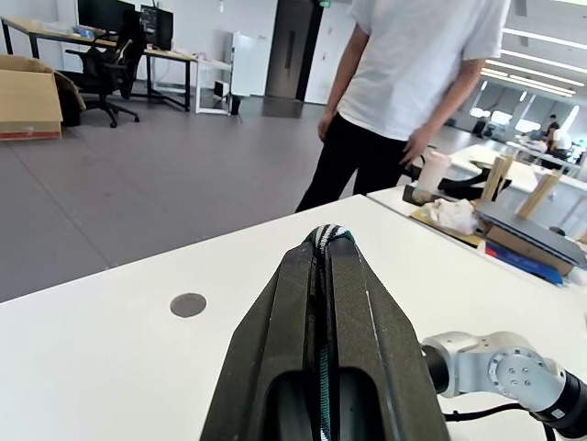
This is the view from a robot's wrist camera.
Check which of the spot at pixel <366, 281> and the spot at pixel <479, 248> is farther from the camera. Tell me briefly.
The spot at pixel <479, 248> is farther.
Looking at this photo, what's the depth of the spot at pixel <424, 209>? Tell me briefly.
The camera is 1004 millimetres from the spot at pixel <424, 209>.
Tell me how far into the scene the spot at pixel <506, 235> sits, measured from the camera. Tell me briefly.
906 millimetres from the camera.
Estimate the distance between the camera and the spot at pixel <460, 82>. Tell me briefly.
Depth: 1040 millimetres.
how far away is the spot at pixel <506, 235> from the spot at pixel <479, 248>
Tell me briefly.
My estimate is 120 millimetres.
